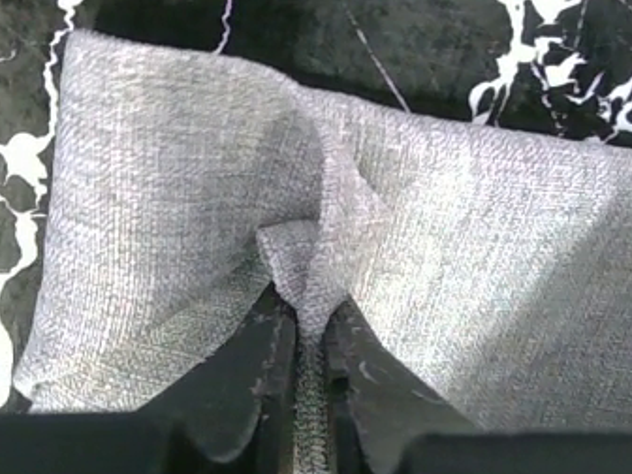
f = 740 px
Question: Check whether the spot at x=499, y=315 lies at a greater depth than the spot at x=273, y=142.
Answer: yes

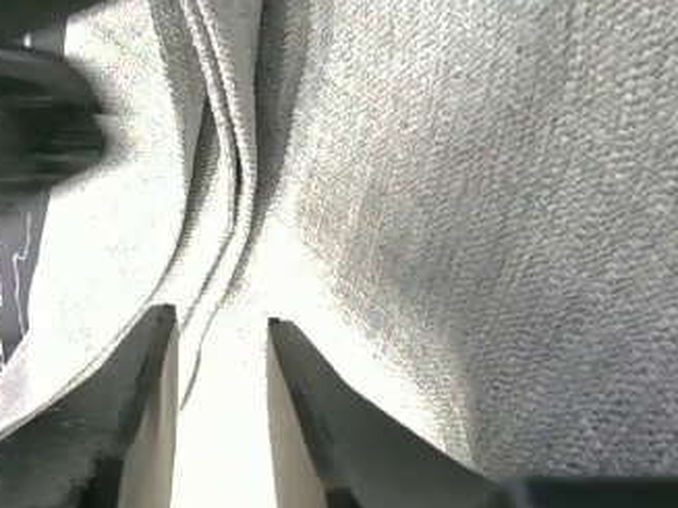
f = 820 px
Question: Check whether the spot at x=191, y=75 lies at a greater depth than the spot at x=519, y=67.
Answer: yes

